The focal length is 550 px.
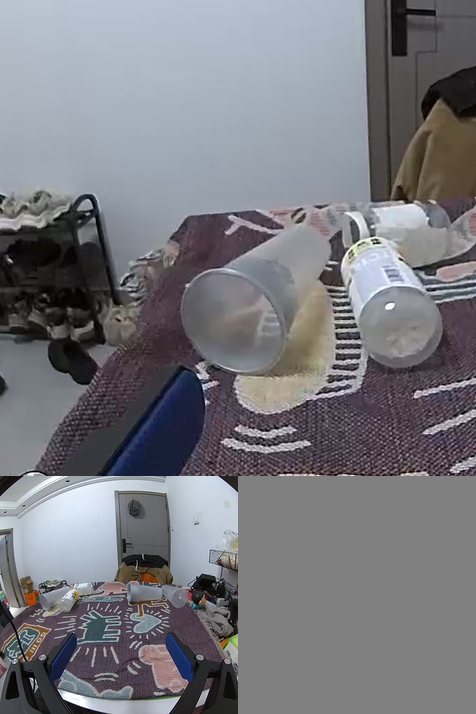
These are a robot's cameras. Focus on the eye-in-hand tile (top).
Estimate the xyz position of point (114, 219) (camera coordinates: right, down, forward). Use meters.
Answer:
(-0.482, -0.065, 2.093)

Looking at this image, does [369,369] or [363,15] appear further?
[363,15]

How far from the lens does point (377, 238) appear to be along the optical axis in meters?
0.492

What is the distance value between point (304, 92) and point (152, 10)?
2.033ft

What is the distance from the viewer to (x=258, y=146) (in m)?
1.918

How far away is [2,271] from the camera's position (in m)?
2.016

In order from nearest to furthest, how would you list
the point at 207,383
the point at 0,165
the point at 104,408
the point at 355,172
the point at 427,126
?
the point at 104,408, the point at 207,383, the point at 427,126, the point at 355,172, the point at 0,165

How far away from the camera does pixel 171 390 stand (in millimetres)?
108

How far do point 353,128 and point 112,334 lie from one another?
1.134m

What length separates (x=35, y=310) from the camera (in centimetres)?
201.9

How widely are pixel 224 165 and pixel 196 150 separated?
11.6 centimetres

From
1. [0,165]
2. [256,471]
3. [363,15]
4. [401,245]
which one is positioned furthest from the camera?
[0,165]

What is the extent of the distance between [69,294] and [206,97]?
2.872 ft

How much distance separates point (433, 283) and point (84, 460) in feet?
1.599

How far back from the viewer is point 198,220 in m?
0.676

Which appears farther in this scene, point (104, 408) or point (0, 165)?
point (0, 165)

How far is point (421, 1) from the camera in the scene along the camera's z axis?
1.651 metres

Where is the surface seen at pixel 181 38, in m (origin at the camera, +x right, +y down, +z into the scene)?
(-0.226, -0.667, 1.826)

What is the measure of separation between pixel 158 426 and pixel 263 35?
182.8 cm

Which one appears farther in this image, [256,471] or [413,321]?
[413,321]

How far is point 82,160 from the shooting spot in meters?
2.030

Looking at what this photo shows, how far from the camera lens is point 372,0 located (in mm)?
1676

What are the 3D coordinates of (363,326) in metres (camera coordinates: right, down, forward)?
(0.092, 0.067, 0.402)
